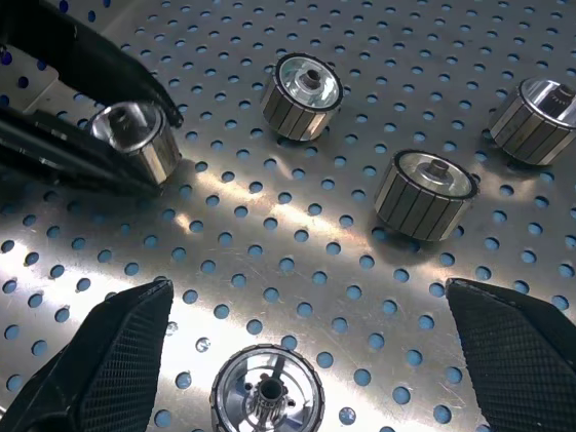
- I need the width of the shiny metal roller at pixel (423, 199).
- 1.4 inches.
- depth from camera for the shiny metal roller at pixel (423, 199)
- 6.6 inches.
